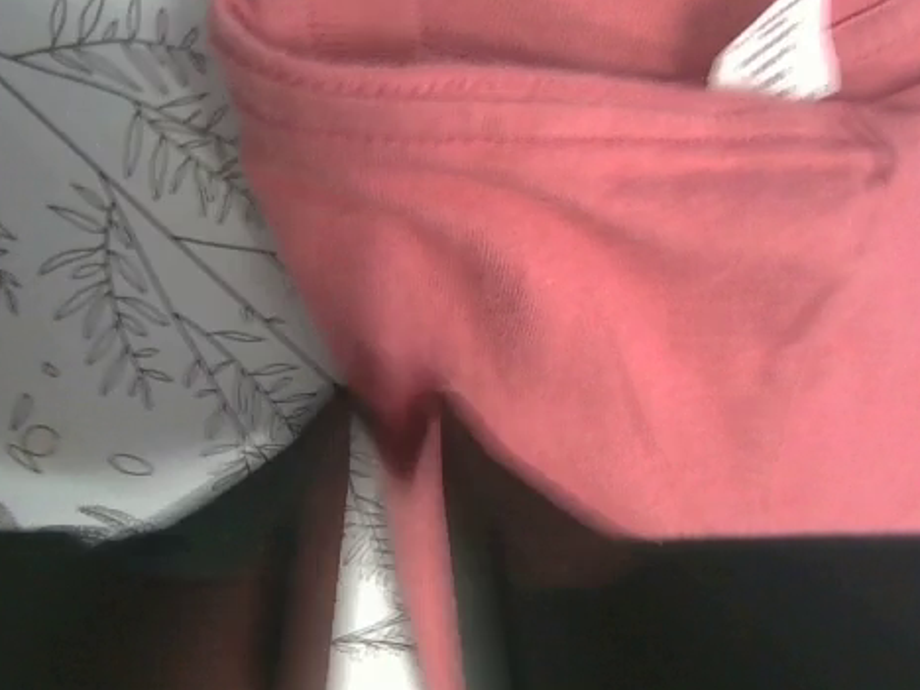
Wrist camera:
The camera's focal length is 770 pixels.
**Which side should I shove the white neck tag at x=779, y=57 from, left or right, so it slides out of the frame across the more distant side edge?**
right

**To shove the cloth at x=718, y=313 toward the middle of the image, which side of it do you press on, left or right?**
right

